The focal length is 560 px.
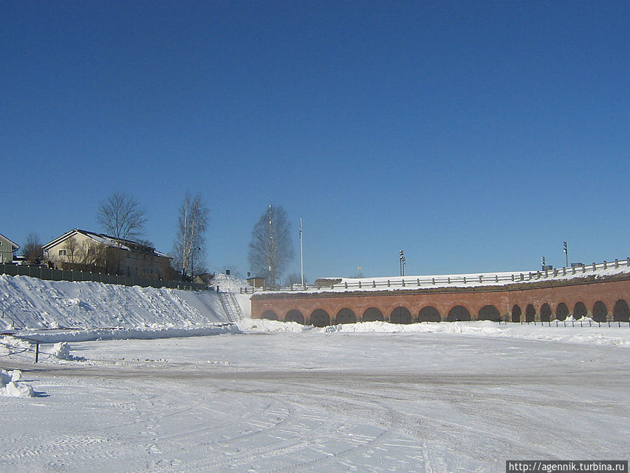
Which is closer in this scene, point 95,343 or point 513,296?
point 95,343

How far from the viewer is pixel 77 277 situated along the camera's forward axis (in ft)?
148

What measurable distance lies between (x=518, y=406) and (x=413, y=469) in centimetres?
539

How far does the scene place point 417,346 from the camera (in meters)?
29.8

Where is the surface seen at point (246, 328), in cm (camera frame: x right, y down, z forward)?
(-664, 900, 5456)

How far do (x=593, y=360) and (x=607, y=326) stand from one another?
16352 millimetres

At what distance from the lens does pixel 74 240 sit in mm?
63188

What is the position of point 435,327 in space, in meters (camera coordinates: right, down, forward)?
(9.96, 7.55, 46.50)

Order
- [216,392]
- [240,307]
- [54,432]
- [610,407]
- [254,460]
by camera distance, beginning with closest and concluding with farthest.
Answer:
[254,460]
[54,432]
[610,407]
[216,392]
[240,307]

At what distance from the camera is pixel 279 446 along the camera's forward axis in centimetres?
791

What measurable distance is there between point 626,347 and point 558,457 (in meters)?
21.8

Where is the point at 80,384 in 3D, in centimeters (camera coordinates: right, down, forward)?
(-599, 377, 1430)

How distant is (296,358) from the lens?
77.4ft

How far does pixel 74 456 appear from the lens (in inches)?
283

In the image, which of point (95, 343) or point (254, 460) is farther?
point (95, 343)

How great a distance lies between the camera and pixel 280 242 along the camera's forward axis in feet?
233

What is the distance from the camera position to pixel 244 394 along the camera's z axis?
513 inches

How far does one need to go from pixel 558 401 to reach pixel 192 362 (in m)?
13.8

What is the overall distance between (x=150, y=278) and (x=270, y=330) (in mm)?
13957

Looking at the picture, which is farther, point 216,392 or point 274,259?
point 274,259

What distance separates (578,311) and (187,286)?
37.9m

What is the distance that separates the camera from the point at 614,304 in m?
40.1

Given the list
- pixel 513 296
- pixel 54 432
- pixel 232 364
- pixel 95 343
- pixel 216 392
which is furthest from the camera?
pixel 513 296
